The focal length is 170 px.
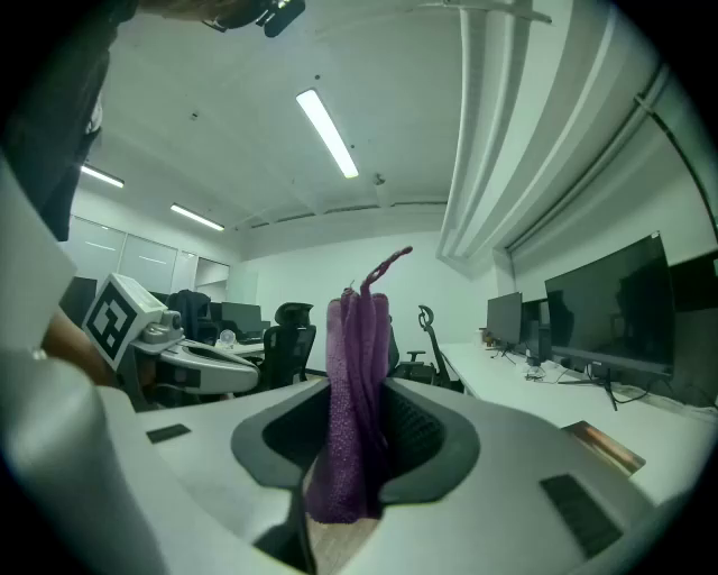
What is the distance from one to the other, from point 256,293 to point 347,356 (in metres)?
4.120

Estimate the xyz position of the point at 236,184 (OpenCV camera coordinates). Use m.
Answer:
(-2.264, -2.018, 2.396)

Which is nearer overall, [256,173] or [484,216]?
[484,216]

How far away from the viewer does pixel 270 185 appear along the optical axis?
2.581m

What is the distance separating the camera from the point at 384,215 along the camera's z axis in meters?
2.908

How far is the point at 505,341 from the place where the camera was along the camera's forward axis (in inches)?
40.42

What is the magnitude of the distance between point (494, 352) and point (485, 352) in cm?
7.6

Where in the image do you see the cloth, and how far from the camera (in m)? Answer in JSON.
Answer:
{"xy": [357, 394], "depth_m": 0.084}

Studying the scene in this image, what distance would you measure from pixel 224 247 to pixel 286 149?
3.102 m

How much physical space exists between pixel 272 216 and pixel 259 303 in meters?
2.101

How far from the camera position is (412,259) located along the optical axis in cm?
258.8

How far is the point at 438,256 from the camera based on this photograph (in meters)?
2.447

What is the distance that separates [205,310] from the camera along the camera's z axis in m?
0.948

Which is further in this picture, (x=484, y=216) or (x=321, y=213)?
(x=321, y=213)

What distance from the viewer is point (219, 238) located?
11.369 feet

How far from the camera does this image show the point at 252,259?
12.421ft

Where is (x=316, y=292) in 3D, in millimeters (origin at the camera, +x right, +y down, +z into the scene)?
(-762, -26, 3018)

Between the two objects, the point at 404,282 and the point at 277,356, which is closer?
the point at 277,356
